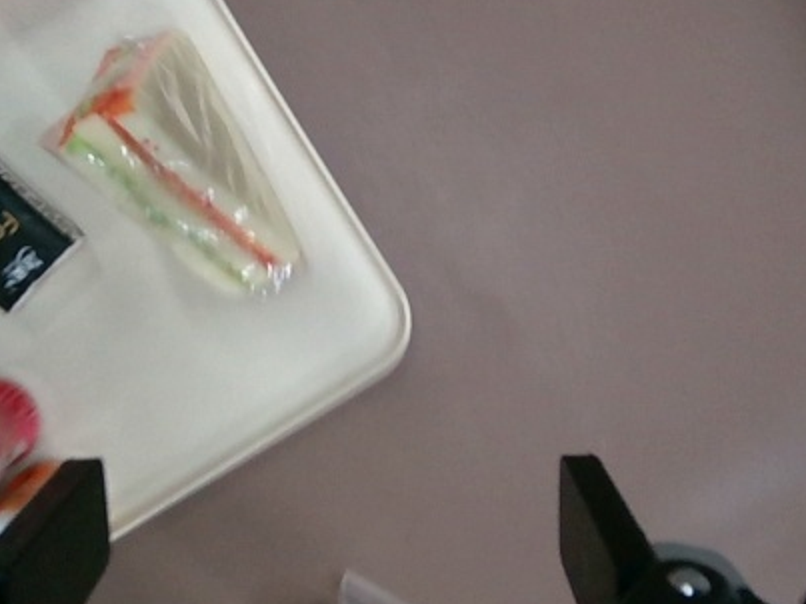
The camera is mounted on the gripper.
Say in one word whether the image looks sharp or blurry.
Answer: Blurry
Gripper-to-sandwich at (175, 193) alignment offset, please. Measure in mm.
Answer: 89 left and 30 up
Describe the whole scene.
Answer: A pale tray with rounded corners sits on a plain brownish-mauve surface, holding a triangular sandwich in clear wrap. A dark packet and some red and orange items are partly visible at the left edge. Two black gripper fingers show at the bottom of the view.
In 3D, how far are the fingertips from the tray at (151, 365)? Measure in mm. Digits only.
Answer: 306
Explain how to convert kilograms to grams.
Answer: Multiply the number of kilograms by 1,000 to get grams.
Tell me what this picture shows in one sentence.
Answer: It shows a robot gripper's view of a wrapped sandwich and other items on a pale tray.
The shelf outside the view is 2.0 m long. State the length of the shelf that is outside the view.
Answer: 2.0 m
